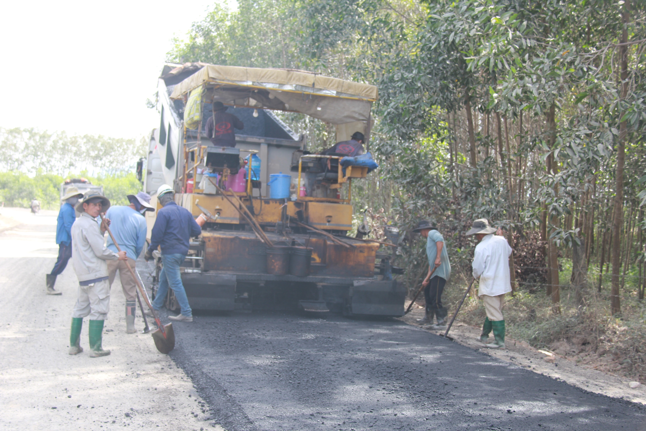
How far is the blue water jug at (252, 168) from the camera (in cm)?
787.1
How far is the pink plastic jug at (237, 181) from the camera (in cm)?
761.3
